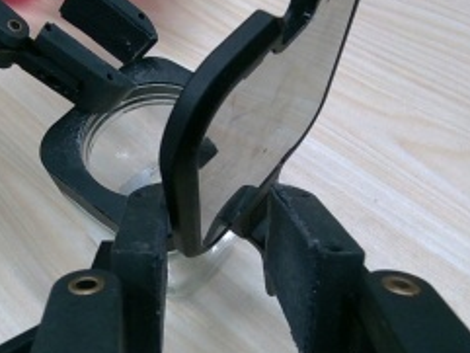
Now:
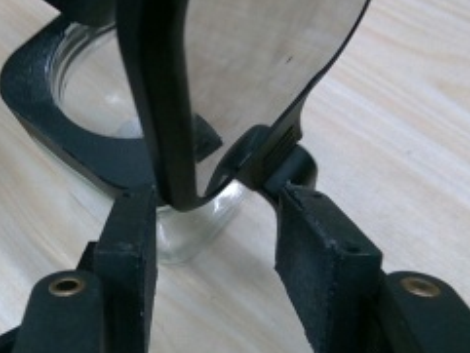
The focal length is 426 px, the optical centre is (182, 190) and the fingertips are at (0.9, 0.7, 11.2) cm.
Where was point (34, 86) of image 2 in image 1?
[69, 156]
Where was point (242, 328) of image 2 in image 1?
out of view
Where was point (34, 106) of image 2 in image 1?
[69, 172]
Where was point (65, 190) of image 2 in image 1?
[82, 232]
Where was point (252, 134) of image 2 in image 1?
[243, 192]
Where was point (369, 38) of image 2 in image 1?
[341, 101]
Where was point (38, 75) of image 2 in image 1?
[71, 146]
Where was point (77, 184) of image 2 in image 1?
[93, 227]
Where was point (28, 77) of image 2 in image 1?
[64, 147]
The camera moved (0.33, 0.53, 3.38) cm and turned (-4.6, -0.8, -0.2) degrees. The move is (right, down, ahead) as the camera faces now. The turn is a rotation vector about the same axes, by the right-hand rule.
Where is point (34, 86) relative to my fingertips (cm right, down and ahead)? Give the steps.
Match in image 1: (69, 156)
Lens distortion: small
Corrected for the turn = (69, 156) rotated by (4.6, 0.8, 0.2) degrees = (74, 121)
Shift in x = 74 - 34 = 40 px
Pixels from centre = 74 - 182 = -108 px
Depth = (focal length × move right - pixels from centre × move ahead) / shift = (426 × 0.33 - (-108) × 3.38) / 40 = (140.58 - (-365.04)) / 40 = 505.62 / 40 = 12.6 cm
Right of the camera = (x - centre x) × depth / focal length = (34 - 182) × 12.6 / 426 = -4.4 cm
Down from the camera = (y - centre y) × depth / focal length = (86 - 190) × 12.6 / 426 = -3.1 cm
From the fingertips = (right, down, depth) - fingertips = (-4.4, -3.1, 12.6) - (0.9, 0.7, 11.2) = (-5.3, -3.8, 1.4) cm
Would the fingertips close on that exact spot? no
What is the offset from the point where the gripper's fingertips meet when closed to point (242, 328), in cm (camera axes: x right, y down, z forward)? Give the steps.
Match in image 1: out of view, so can't triangulate
Depth ≈ 17.5 cm
Right of the camera = (x - centre x) × depth / focal length = (242 - 182) × 17.5 / 426 = 2.5 cm
Down from the camera = (y - centre y) × depth / focal length = (328 - 190) × 17.5 / 426 = 5.7 cm
From the fingertips = (right, down, depth) - fingertips = (2.5, 5.7, 17.5) - (0.9, 0.7, 11.2) = (1.6, 5.0, 6.3) cm
Would the fingertips close on that exact spot? no
